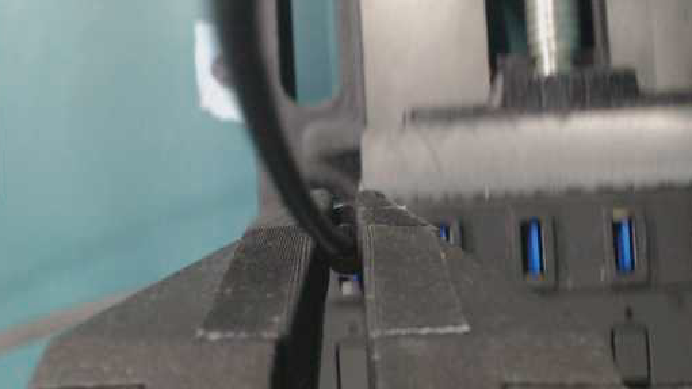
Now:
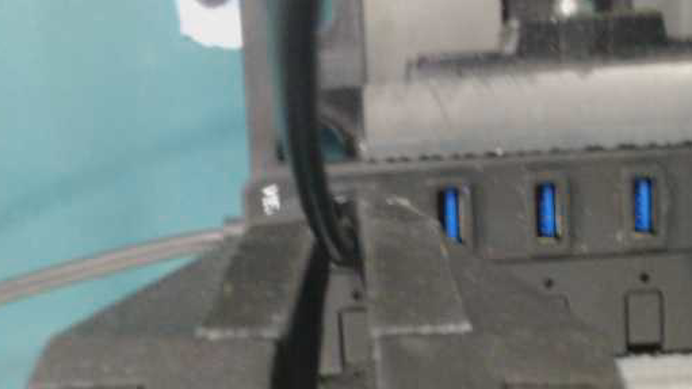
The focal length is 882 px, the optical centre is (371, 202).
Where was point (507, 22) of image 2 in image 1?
[493, 82]
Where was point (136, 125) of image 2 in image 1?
[155, 192]
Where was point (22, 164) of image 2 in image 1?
[48, 228]
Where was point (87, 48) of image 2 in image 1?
[114, 122]
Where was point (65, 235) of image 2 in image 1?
[84, 296]
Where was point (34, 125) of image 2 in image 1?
[62, 192]
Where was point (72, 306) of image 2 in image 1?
hidden
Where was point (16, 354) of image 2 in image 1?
out of view
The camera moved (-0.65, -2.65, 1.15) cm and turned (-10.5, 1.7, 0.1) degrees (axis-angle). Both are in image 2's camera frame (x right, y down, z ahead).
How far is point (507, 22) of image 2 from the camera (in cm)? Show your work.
Match in image 1: (493, 82)
Lens distortion: small
Without the rotation = (493, 82) rotated by (10.5, -1.7, -0.1) degrees = (471, -88)
Shift in y = -88 − 22 = -110 px
Pixels from centre = -88 − 202 = -290 px
Depth = (focal length × move down − pixels from centre × move ahead) / shift = (882 × (-2.65) − (-290) × 1.15) / (-110) = (-2337.3 − (-333.5)) / (-110) = -2003.8 / (-110) = 18.2 cm
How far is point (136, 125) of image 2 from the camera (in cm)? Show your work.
Match in image 1: (155, 192)
Lens distortion: small
Without the rotation = (155, 192) rotated by (10.5, -1.7, -0.1) degrees = (122, 28)
Shift in y = 28 − 125 = -97 px
Pixels from centre = 28 − 202 = -174 px
Depth = (focal length × move down − pixels from centre × move ahead) / shift = (882 × (-2.65) − (-174) × 1.15) / (-97) = (-2337.3 − (-200.1)) / (-97) = -2137.2 / (-97) = 22.0 cm
